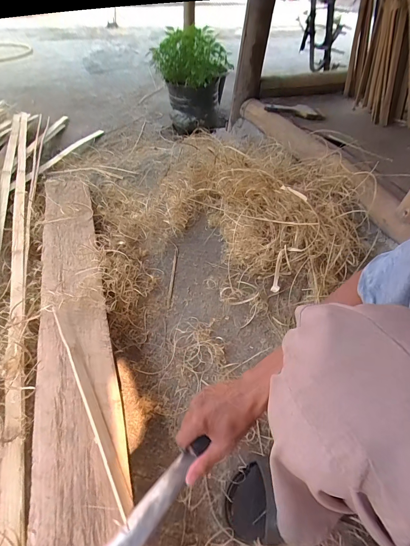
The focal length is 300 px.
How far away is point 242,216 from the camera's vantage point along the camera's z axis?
32.92 inches

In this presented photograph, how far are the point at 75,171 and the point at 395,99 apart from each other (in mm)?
1195

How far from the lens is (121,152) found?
1214mm

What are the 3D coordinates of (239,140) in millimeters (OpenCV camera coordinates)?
(141, -541, 1210)

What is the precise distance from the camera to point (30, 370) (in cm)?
52.9

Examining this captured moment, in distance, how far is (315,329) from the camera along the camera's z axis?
18.2 centimetres

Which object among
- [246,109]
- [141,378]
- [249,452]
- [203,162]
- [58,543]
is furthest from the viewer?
[246,109]

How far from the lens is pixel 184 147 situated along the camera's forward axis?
1013 mm

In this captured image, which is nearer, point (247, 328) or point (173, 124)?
point (247, 328)

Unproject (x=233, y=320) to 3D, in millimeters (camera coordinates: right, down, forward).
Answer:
(67, 112, 703)

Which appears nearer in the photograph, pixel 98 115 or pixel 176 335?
pixel 176 335

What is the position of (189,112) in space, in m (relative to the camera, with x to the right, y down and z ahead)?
(-0.064, -0.677, 1.258)

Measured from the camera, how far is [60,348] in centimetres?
53.2

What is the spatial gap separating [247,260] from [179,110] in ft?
2.822

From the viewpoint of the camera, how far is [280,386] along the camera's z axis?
0.184m

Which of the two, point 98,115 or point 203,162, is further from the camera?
point 98,115

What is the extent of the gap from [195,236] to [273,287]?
0.931ft

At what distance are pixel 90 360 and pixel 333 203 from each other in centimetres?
69.5

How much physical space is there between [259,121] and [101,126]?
0.769 metres

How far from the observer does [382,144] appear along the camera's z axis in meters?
0.935

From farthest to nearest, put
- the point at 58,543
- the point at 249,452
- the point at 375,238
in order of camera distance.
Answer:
the point at 375,238
the point at 249,452
the point at 58,543

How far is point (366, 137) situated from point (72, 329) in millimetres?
1026

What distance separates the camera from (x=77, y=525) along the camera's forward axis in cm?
36.5
